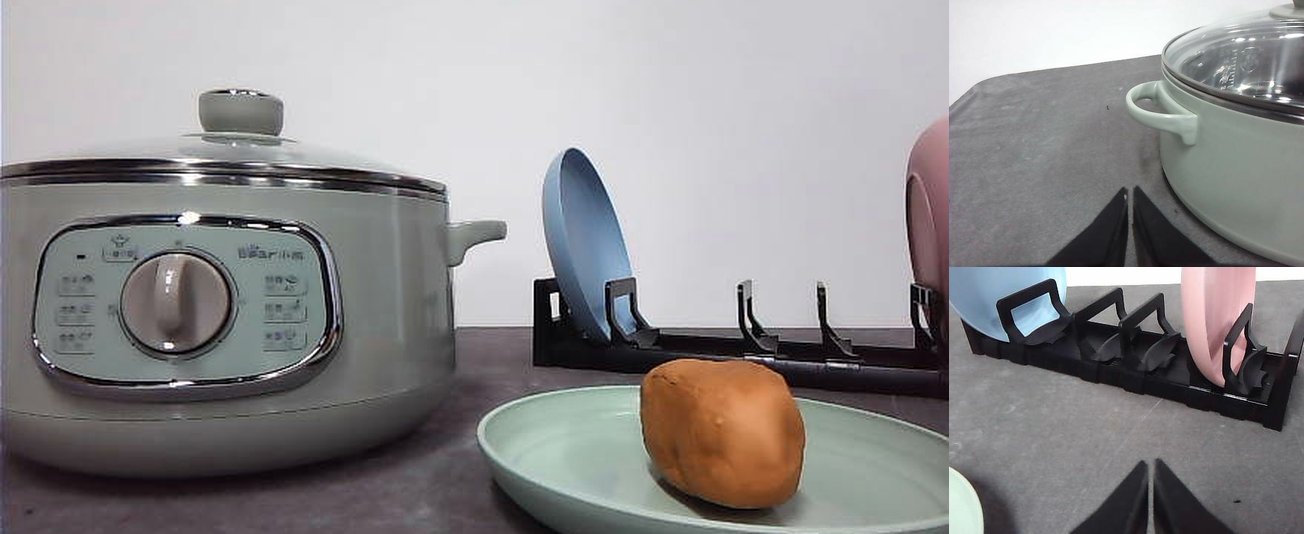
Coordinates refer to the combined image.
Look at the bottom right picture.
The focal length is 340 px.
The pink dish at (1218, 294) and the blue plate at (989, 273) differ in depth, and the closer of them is the pink dish.
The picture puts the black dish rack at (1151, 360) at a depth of 384 mm.
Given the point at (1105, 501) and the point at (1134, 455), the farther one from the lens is the point at (1134, 455).
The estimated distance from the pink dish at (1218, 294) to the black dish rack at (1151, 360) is 103 mm.
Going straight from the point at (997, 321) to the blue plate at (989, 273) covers 60 mm.
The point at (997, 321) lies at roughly 445 mm from the camera.
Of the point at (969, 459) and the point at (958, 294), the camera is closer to the point at (969, 459).
